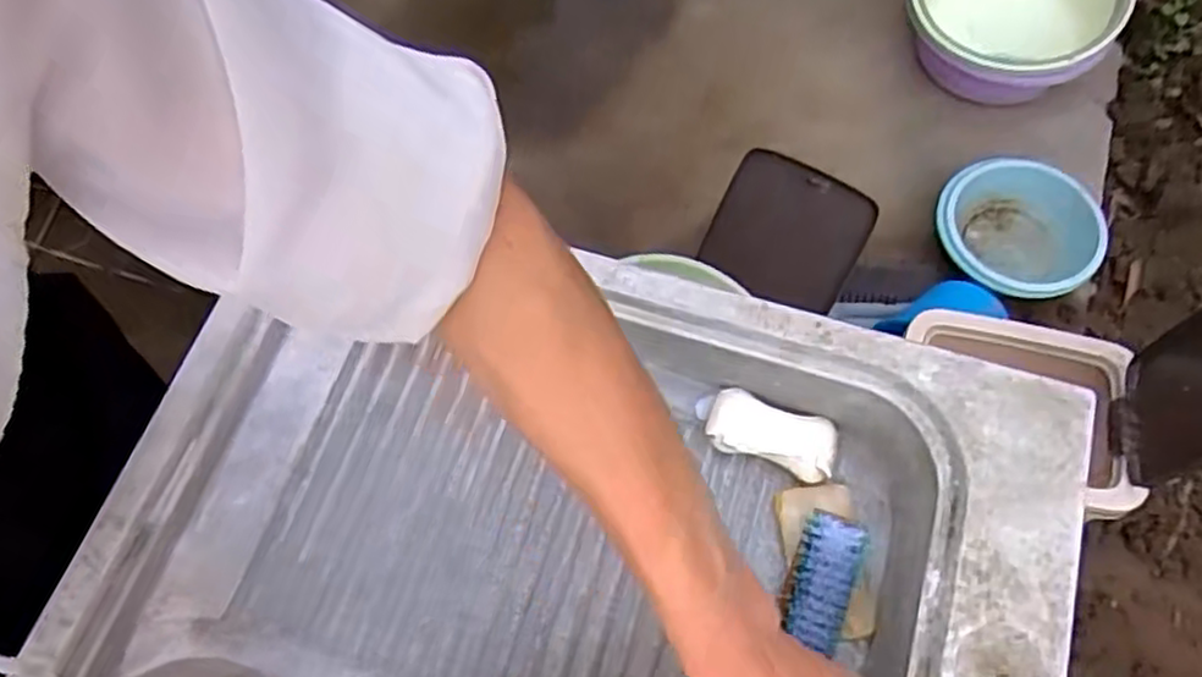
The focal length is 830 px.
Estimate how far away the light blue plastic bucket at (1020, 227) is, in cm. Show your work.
Edges: (934, 227), (1107, 227)
Real span ≈ 28.9 cm
Span in pixels = 1107 − 934 = 173 px
Depth = focal length × real span / span in pixels = 830 × 28.9 / 173 = 138.7 cm
